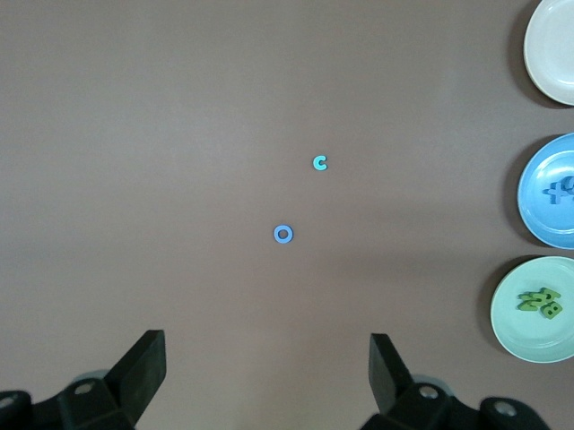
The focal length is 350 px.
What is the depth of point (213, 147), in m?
0.608
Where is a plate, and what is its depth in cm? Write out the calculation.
Pixel: (534, 338)
Edge pixels: (532, 260), (532, 361)
Size in the image = 361 - 260 = 101 px
Actual size ~ 18.8 cm
Distance = focal length * actual size / size in the image = 350 * 18.8 / 101 = 65.1 cm
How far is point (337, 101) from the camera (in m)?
0.591
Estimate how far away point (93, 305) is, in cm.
65.3
